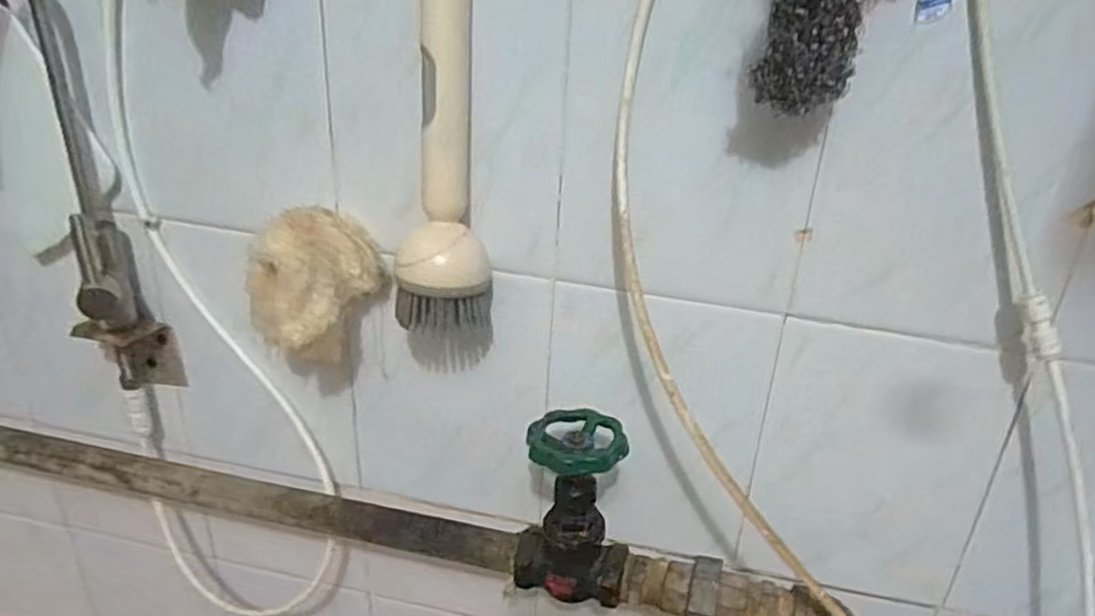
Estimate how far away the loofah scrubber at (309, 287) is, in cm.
46.2
